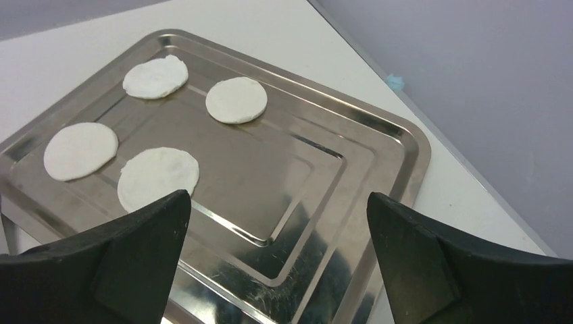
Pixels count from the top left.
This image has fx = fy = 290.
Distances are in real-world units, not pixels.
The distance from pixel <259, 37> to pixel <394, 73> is 17.7 cm.
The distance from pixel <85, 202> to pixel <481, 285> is 28.6 cm.
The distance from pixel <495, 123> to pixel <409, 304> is 23.3 cm.
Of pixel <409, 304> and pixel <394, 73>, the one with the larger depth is pixel <394, 73>.
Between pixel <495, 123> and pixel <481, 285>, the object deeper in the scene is pixel <495, 123>.
